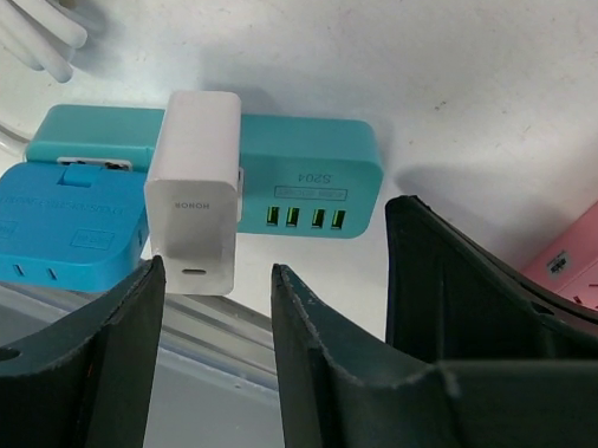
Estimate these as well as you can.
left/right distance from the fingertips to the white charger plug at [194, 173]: 0.7 centimetres left
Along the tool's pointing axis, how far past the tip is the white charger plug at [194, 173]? roughly 1.8 centimetres
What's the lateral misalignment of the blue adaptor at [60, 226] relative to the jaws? 5.9 centimetres left
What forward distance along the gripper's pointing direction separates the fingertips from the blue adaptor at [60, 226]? roughly 2.3 centimetres
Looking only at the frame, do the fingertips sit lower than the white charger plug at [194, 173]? yes
